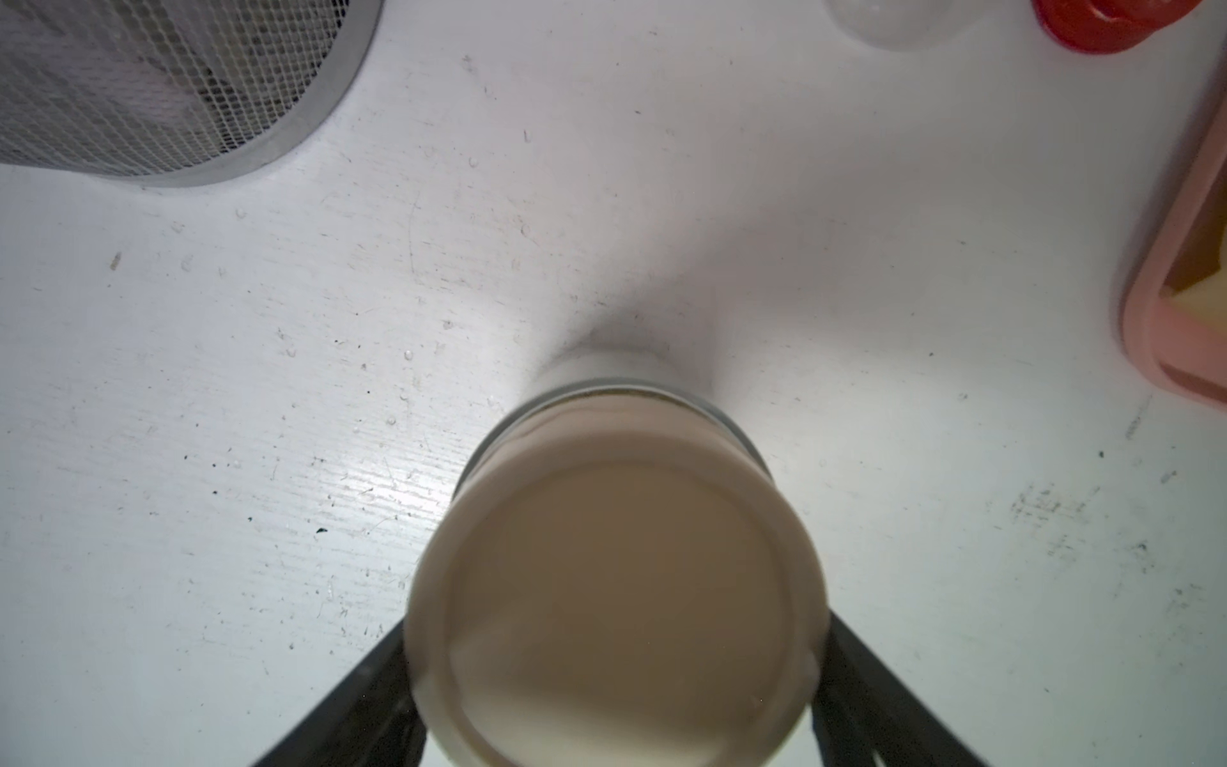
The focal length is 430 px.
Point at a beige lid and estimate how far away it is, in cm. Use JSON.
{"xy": [615, 624], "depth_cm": 7.3}
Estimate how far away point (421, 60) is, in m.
0.169
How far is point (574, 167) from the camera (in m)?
0.177
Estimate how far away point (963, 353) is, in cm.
19.2
